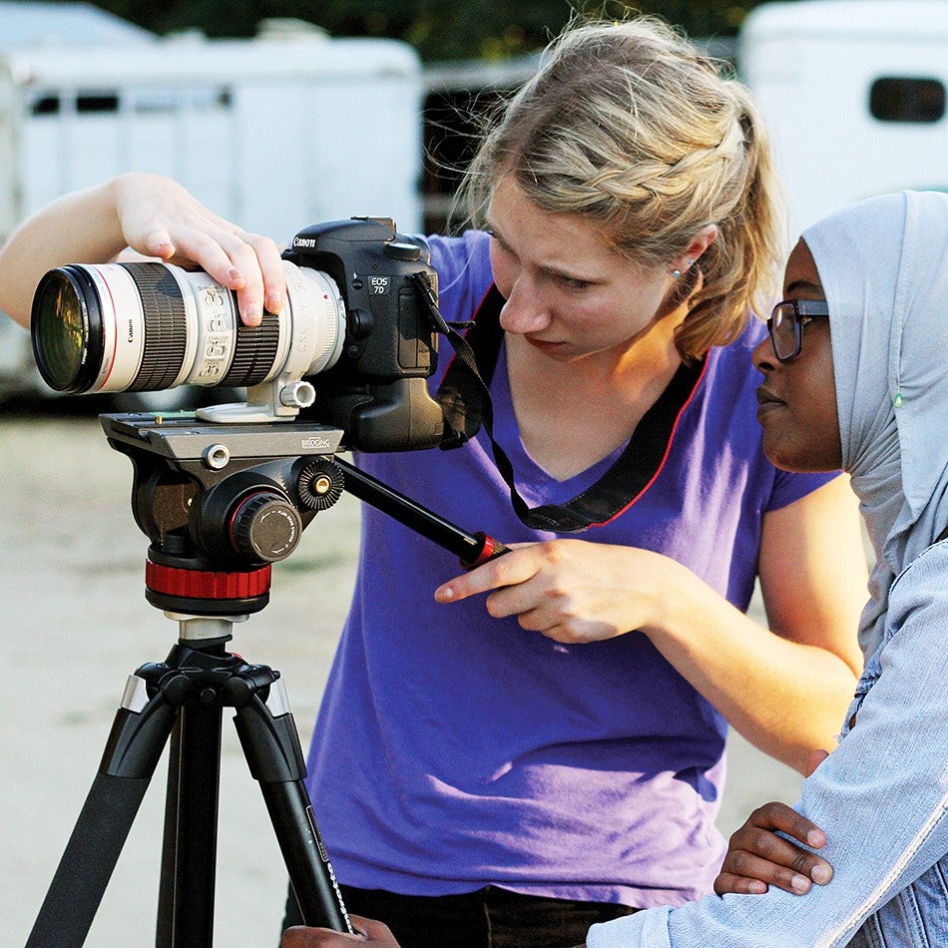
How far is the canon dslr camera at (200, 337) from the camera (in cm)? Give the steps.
Edges: (33, 355), (436, 331)
Actual size ≈ 27.0 cm
Size in the image = sqrt((436 - 33)^2 + (355 - 331)^2) = 404 px
Focal length ≈ 3530 px
Distance = focal length * actual size / size in the image = 3530 * 27.0 / 404 = 235.9 cm
